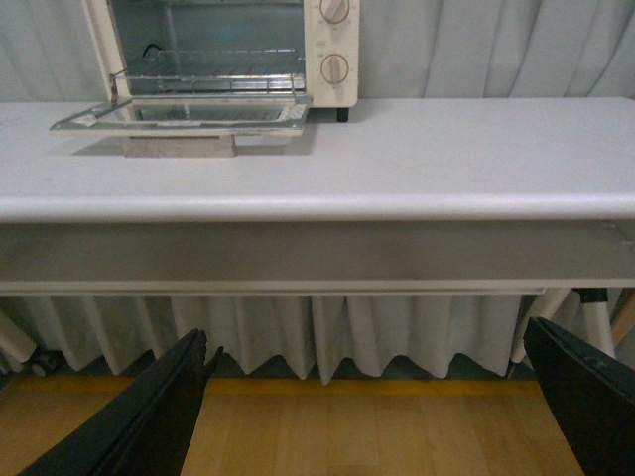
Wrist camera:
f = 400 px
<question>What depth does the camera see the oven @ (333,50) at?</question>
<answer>21.3 in.</answer>
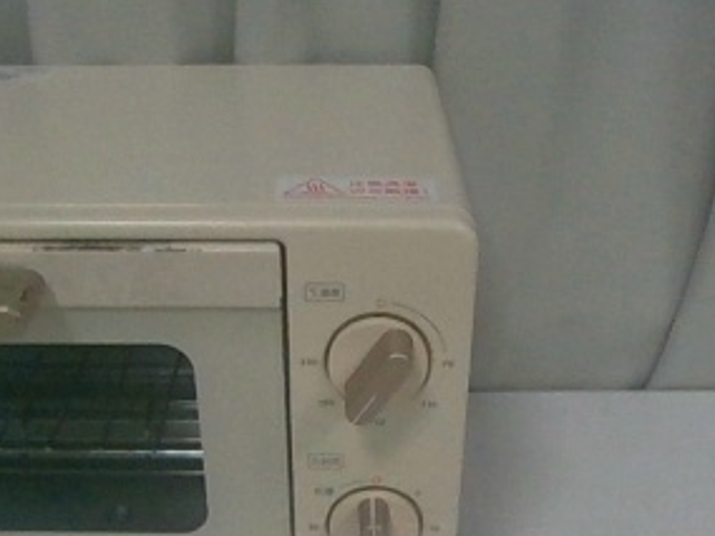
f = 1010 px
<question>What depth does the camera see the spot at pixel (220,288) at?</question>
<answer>13.0 in.</answer>
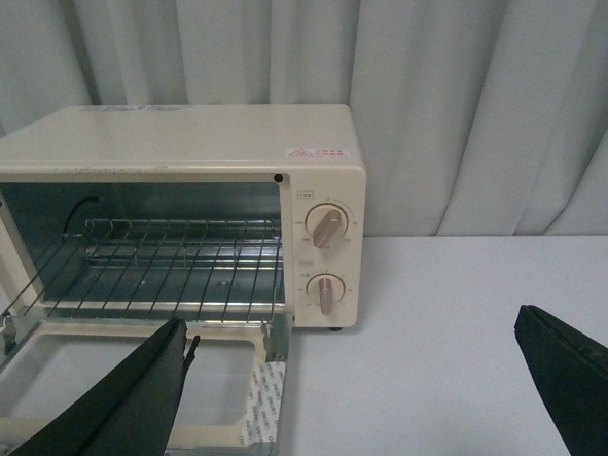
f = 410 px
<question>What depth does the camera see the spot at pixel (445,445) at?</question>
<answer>13.6 in.</answer>
